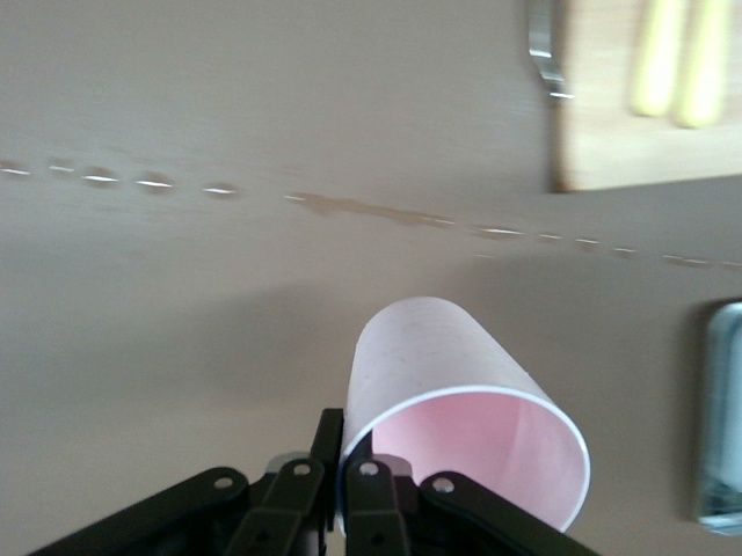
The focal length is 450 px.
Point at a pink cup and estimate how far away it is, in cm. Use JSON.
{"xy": [452, 416], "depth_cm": 20.5}
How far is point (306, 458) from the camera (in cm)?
12.7
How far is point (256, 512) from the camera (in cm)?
9.6
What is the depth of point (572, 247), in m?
0.335
